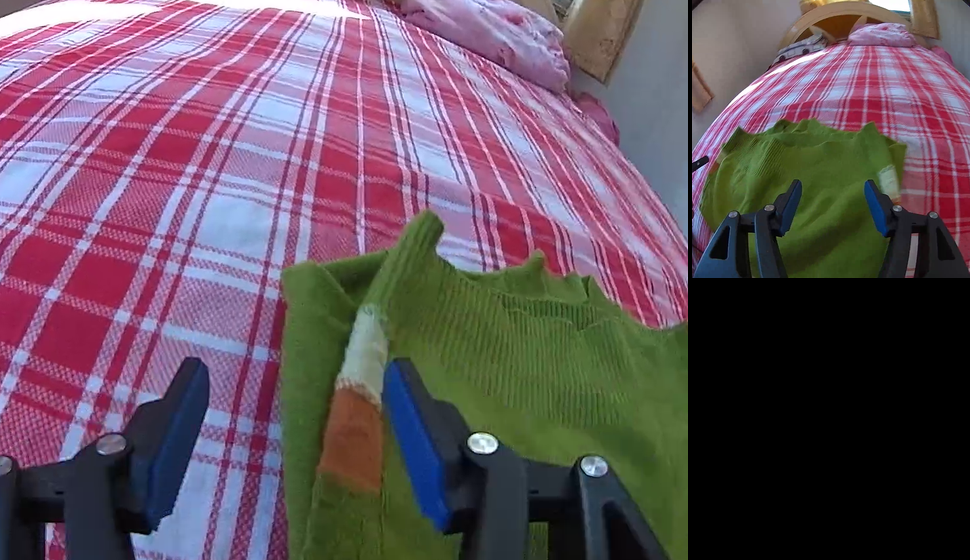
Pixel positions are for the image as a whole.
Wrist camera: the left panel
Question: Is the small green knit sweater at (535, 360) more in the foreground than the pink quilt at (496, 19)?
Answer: yes

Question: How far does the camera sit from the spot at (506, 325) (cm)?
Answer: roughly 23.6cm

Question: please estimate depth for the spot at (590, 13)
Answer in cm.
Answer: roughly 112.9cm

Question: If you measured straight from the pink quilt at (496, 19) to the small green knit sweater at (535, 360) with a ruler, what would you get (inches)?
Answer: roughly 46.9in

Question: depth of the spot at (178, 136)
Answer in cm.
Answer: roughly 27.0cm

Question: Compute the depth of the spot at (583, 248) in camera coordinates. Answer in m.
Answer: roughly 0.363m

